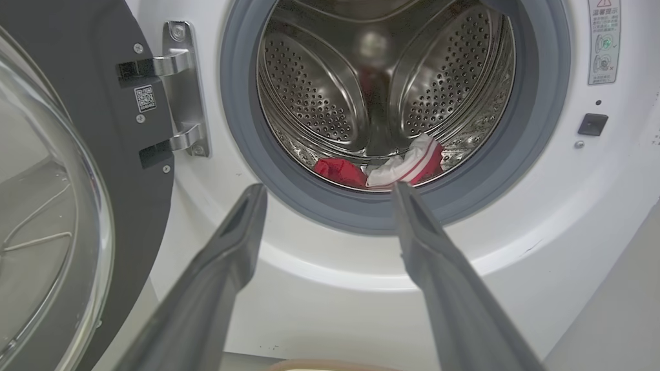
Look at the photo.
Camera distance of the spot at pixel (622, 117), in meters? 0.296m, roughly.
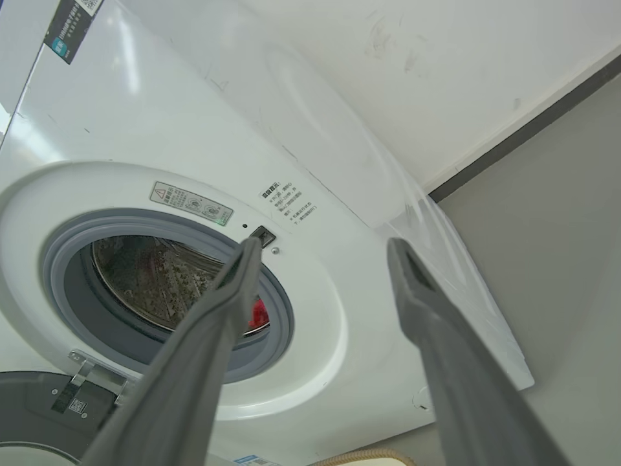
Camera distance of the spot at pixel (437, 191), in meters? 0.942m, roughly.
